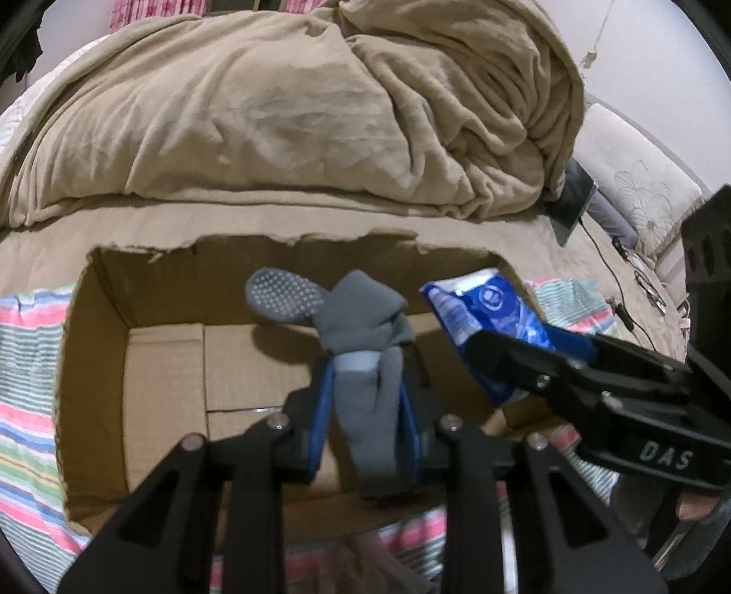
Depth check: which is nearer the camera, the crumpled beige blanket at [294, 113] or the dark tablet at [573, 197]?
The crumpled beige blanket.
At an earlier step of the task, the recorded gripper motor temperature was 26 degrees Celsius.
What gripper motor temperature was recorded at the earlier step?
The recorded gripper motor temperature was 26 degrees Celsius.
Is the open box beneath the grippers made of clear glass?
No, the open box is made of brown cardboard.
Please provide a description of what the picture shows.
Black gripper jaws hold a grey sock-like item over an open cardboard box on a bed, while another black gripper at the right is next to a blue and white packet and a crumpled beige blanket lies behind.
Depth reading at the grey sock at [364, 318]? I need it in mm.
120 millimetres.
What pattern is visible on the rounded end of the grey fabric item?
The rounded end is covered with small, light-coloured dots.
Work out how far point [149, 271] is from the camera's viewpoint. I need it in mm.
113 millimetres.
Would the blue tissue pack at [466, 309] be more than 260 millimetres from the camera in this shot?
No.
